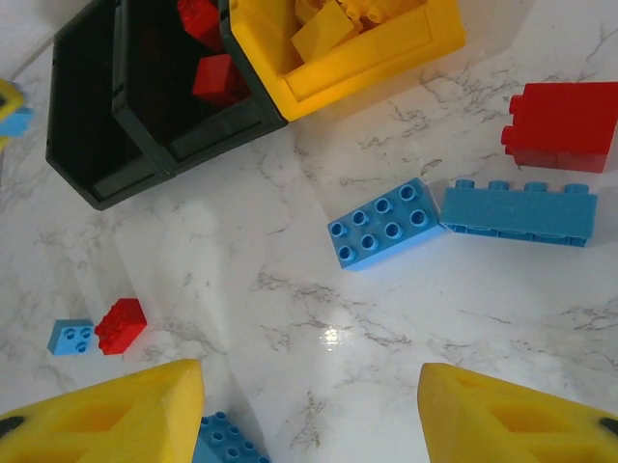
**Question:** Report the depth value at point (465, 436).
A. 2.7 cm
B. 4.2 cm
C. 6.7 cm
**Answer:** C.

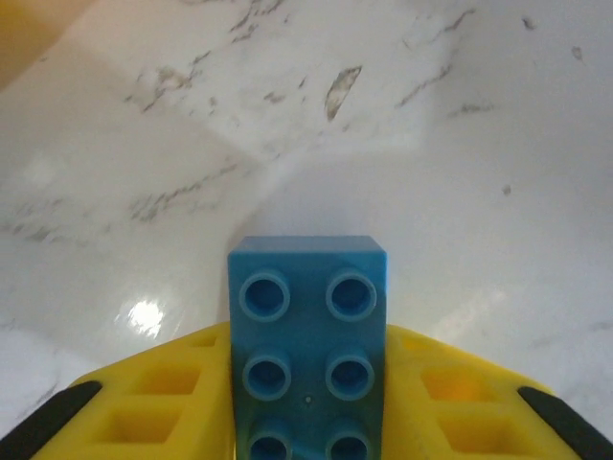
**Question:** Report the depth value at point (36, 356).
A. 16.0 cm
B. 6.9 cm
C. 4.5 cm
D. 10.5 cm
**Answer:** D.

